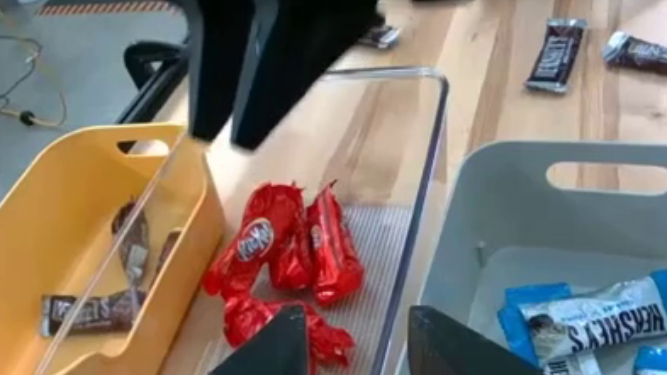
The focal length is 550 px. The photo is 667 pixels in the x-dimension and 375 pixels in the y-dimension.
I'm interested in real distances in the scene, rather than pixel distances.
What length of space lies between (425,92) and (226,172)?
0.588 ft

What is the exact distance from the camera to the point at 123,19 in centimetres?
307.9

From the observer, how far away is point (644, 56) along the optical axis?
16.47 inches

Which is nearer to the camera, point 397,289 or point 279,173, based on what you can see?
point 397,289

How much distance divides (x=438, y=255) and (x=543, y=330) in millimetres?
67

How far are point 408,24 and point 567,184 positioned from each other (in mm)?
257

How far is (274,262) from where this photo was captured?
35.2 centimetres

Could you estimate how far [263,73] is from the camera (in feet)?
0.730

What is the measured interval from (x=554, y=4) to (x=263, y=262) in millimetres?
359

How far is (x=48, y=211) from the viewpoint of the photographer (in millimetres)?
403

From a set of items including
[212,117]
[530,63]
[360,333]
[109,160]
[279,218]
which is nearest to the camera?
[212,117]

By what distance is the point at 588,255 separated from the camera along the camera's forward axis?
0.318 metres

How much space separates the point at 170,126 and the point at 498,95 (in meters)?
0.252

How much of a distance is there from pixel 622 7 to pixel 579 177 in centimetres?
20.2

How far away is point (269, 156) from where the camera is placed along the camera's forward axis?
1.525ft

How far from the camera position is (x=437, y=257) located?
0.839 ft

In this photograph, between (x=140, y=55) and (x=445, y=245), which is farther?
(x=140, y=55)

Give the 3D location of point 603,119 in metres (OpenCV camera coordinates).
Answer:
(0.188, -0.047, 0.398)

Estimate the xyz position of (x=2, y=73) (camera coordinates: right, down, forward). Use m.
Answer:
(-1.835, -0.629, 3.003)

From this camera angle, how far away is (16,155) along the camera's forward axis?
237.7 centimetres

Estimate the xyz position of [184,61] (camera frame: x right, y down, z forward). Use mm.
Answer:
(-160, -133, 593)

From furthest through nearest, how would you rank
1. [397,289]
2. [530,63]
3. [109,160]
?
[530,63], [109,160], [397,289]

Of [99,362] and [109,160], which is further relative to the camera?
[109,160]
